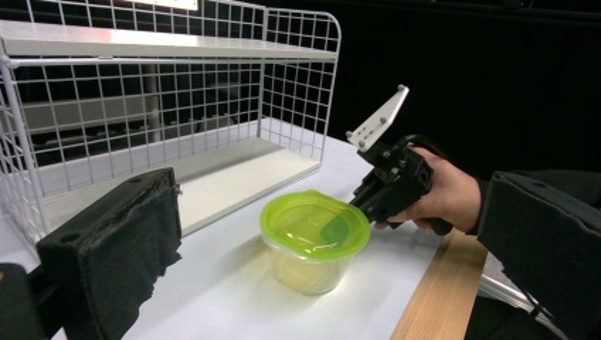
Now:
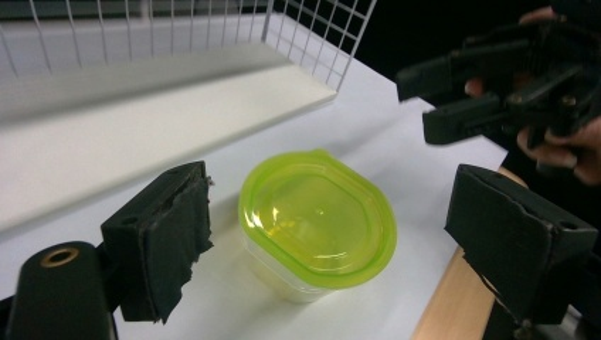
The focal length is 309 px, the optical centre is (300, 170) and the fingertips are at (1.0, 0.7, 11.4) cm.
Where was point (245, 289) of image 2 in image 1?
[274, 291]
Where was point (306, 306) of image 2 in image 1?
[321, 296]
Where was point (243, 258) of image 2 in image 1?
[269, 271]
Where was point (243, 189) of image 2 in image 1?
[260, 219]
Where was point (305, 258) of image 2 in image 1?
[310, 247]
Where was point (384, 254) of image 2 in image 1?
[364, 238]
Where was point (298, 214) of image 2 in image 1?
[301, 228]
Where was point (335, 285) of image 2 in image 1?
[334, 257]
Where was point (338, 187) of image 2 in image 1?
[326, 210]
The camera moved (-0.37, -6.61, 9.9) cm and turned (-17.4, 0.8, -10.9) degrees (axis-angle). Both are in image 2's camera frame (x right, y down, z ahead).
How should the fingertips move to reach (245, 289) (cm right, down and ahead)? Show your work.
Same point in image 1: (274, 291)
Lens distortion: small
Corrected for the turn = (274, 291) rotated by (17.4, -0.8, 10.9) degrees = (259, 185)
Shift in y = 185 - 289 = -104 px
Pixels from centre = 185 - 170 = 15 px
Depth = (focal length * move down - pixels from centre * move ahead) / shift = (309 * (-6.61) - 15 * 9.9) / (-104) = (-2042.49 - 148.5) / (-104) = -2190.99 / (-104) = 21.1 cm
Right of the camera = (x - centre x) * depth / focal length = (245 - 300) * 21.1 / 309 = -3.8 cm
Down from the camera = (y - centre y) * depth / focal length = (289 - 170) * 21.1 / 309 = 8.1 cm
Offset = (right, down, depth) - fingertips = (-3.8, 8.1, 21.1) - (1.0, 0.7, 11.4) = (-4.8, 7.4, 9.7) cm
Between the fingers? no
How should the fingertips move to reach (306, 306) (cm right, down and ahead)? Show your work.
Same point in image 1: (321, 296)
Lens distortion: small
Corrected for the turn = (321, 296) rotated by (17.4, -0.8, 10.9) degrees = (301, 197)
Shift in y = 197 - 306 = -109 px
Pixels from centre = 197 - 170 = 27 px
Depth = (focal length * move down - pixels from centre * move ahead) / shift = (309 * (-6.61) - 27 * 9.9) / (-109) = (-2042.49 - 267.3) / (-109) = -2309.79 / (-109) = 21.2 cm
Right of the camera = (x - centre x) * depth / focal length = (306 - 300) * 21.2 / 309 = 0.4 cm
Down from the camera = (y - centre y) * depth / focal length = (306 - 170) * 21.2 / 309 = 9.3 cm
Offset = (right, down, depth) - fingertips = (0.4, 9.3, 21.2) - (1.0, 0.7, 11.4) = (-0.6, 8.6, 9.8) cm
Between the fingers? no
